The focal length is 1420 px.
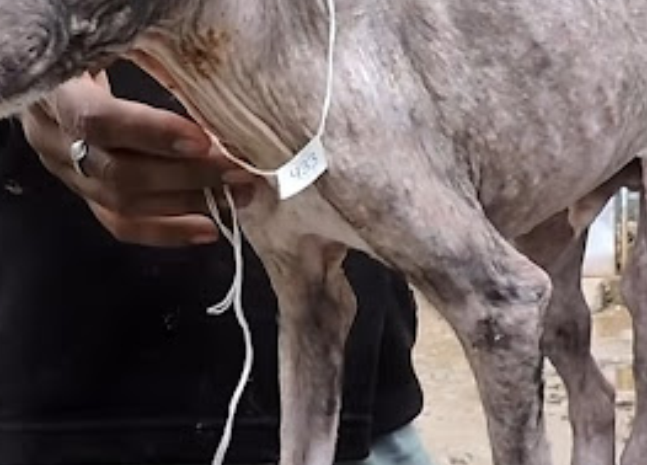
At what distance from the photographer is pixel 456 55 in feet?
4.77

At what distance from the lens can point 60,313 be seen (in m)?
1.87

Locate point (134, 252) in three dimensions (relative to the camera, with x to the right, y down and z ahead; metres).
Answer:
(-0.25, 0.03, 1.88)

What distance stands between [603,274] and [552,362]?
10510mm

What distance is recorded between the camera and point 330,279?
1.55 metres

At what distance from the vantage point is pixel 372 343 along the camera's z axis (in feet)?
6.74

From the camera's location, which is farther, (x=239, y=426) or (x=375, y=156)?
(x=239, y=426)

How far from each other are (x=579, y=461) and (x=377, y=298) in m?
0.40

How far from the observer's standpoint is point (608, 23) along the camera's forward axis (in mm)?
1619

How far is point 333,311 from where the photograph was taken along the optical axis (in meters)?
1.56

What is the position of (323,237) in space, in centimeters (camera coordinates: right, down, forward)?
(0, 0, 145)

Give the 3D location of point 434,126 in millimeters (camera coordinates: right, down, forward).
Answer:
(105, -102, 1386)

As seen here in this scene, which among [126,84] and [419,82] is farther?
[126,84]

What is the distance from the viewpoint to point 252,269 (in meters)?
1.91

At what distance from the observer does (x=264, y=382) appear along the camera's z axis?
1964mm

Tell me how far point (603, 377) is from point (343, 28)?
0.67m

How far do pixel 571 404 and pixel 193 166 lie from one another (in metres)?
0.67

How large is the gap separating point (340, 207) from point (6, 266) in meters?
0.69

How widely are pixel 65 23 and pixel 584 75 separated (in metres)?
0.65

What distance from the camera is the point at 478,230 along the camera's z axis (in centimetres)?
136

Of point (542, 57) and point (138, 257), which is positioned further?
point (138, 257)
